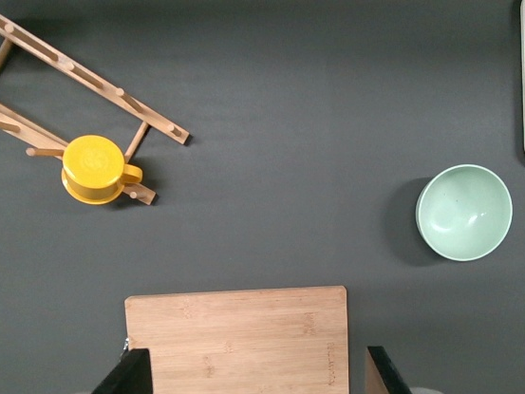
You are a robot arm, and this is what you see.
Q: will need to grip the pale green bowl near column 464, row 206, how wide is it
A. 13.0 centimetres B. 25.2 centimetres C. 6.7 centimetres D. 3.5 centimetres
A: A.
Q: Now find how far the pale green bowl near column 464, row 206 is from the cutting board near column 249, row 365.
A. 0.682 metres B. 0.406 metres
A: B.
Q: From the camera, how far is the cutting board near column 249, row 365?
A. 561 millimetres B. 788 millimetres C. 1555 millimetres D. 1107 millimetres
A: A.
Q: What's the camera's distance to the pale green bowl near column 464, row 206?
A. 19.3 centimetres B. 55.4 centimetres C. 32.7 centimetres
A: B.
